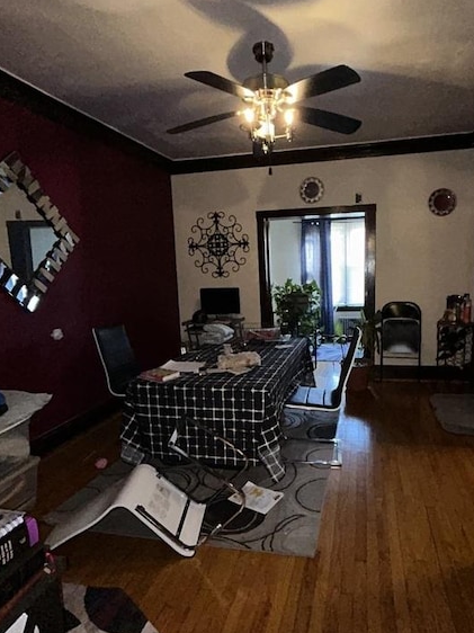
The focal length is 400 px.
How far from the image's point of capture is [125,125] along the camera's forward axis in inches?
156

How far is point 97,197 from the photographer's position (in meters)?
3.94

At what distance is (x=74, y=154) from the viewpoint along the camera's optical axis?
12.1 ft

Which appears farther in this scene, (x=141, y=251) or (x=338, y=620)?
(x=141, y=251)

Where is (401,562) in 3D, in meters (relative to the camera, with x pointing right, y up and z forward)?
(0.79, -1.17, 1.78)

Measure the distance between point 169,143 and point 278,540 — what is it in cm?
403

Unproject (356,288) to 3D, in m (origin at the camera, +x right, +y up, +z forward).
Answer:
(2.26, 0.51, 7.23)

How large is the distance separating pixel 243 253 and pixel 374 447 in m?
3.00

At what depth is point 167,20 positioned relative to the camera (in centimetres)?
225

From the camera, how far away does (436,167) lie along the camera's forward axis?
4225 millimetres

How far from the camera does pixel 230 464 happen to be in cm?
258

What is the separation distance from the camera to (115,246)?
4.18m

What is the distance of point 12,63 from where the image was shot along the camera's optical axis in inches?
111

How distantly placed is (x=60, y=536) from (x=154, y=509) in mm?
434

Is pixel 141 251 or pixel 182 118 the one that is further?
pixel 141 251

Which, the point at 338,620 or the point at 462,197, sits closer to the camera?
the point at 338,620

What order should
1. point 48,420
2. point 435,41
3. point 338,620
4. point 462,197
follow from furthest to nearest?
point 462,197 → point 48,420 → point 435,41 → point 338,620

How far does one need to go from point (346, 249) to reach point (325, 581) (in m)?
6.12

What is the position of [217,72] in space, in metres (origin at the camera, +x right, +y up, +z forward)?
(-0.11, 1.69, 2.84)

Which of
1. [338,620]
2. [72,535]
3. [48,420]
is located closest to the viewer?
[338,620]

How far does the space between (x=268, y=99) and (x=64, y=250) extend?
2.13m

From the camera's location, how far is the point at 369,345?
4185mm

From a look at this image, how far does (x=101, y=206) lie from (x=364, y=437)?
318 cm
